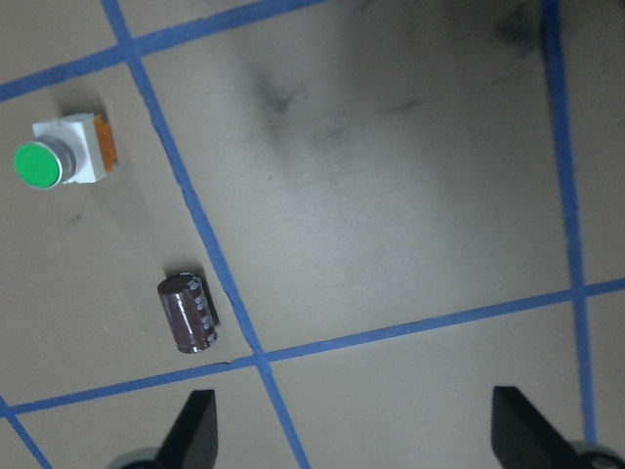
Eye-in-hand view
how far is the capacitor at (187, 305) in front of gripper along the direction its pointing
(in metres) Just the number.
0.151
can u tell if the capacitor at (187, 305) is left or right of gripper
left
